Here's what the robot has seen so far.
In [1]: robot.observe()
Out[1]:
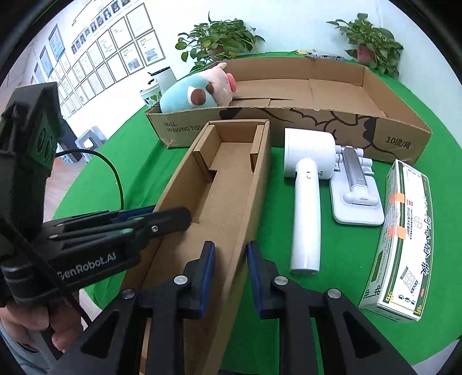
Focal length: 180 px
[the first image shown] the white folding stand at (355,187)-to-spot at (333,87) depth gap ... 184 millimeters
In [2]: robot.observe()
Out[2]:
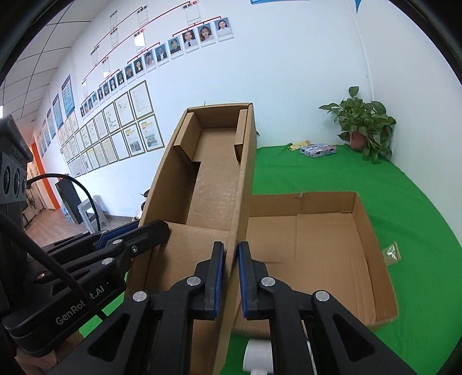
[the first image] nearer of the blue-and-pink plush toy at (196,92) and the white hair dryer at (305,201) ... the white hair dryer
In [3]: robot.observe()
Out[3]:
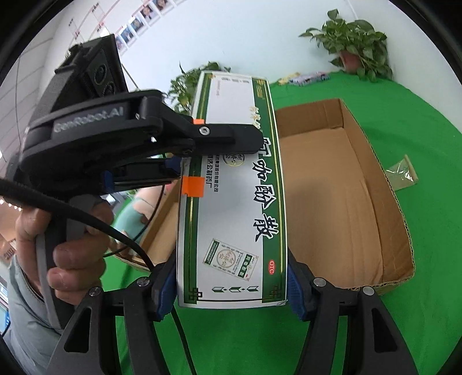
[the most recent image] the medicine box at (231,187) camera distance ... 105 millimeters
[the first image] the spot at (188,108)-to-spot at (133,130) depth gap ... 183 millimeters
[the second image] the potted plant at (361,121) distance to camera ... 694 millimeters
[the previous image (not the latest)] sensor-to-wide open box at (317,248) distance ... 379 millimeters
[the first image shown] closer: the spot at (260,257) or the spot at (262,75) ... the spot at (260,257)
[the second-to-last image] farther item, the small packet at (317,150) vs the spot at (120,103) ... the spot at (120,103)
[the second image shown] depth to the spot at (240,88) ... 1021 millimeters
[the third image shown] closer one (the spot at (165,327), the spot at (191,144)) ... the spot at (191,144)
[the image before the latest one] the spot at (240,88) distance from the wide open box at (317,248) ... 1093 millimeters
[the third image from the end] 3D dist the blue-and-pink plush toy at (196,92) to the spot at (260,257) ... 231 millimeters
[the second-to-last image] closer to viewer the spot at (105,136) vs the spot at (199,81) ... the spot at (199,81)
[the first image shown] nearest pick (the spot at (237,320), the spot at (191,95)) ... the spot at (237,320)
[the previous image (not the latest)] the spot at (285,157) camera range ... 944 millimeters
